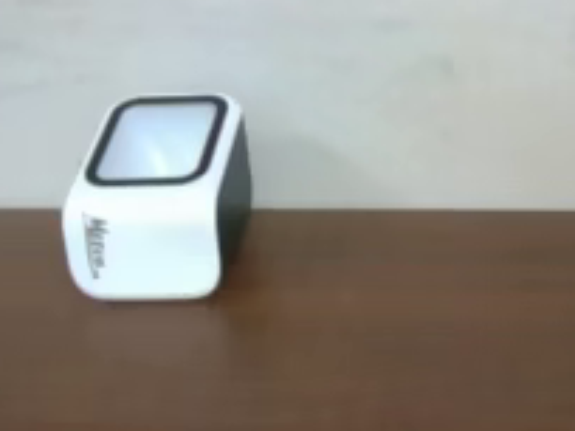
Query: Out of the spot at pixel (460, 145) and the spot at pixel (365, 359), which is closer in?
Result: The spot at pixel (365, 359).
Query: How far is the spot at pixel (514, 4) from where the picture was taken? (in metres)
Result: 0.567 m.
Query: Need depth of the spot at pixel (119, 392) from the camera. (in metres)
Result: 0.466 m.
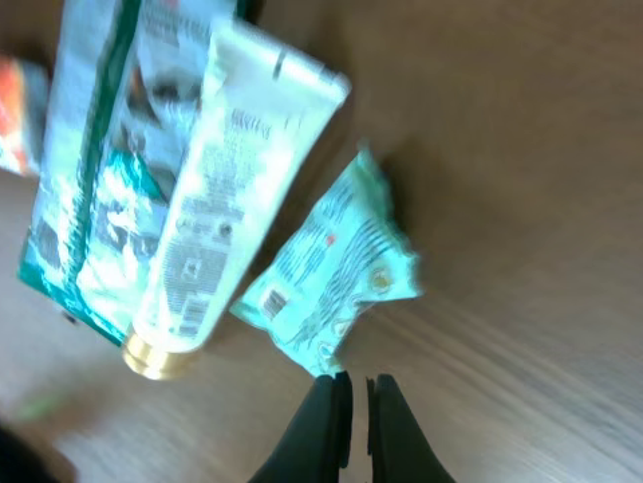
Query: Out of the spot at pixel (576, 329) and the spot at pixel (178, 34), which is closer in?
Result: The spot at pixel (576, 329).
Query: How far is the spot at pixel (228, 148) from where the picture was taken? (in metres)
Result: 0.238 m.
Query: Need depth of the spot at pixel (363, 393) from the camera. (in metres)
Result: 0.273 m.
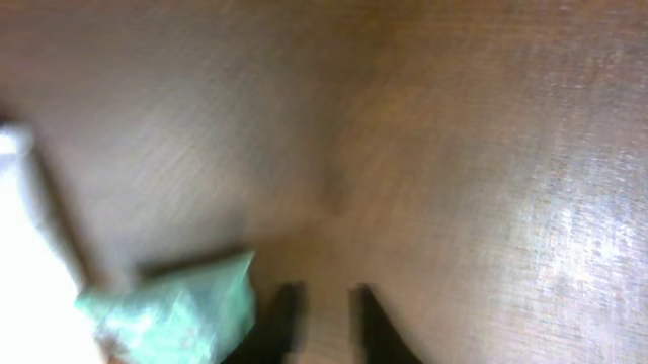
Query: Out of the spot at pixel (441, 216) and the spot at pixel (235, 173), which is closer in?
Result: The spot at pixel (441, 216).
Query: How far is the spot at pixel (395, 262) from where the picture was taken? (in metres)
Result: 0.118 m.
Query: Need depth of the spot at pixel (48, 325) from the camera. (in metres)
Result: 0.203 m.
